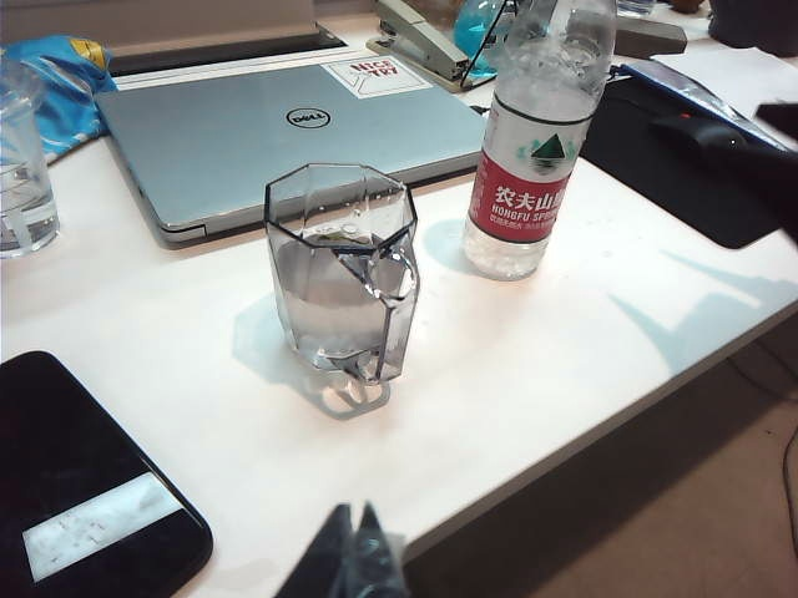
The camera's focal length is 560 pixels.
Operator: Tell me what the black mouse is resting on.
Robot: The black mouse is on a black mouse pad.
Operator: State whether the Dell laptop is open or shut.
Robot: Shut
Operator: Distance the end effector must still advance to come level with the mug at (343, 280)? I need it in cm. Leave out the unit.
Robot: 18.2
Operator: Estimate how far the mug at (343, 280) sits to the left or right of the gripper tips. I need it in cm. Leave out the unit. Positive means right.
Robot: -2.5
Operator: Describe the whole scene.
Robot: A white desk holds a silver Dell laptop, a clear faceted mug with liquid in it, and a plastic bottle with a red and white label. A black phone-like device lies at the lower left, another clear glass stands at the left edge, and a stapler and a black mouse are further back. Dark gripper tips show at the bottom edge, and some floor is visible at the lower right.
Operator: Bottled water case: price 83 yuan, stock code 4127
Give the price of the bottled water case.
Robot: 83 yuan
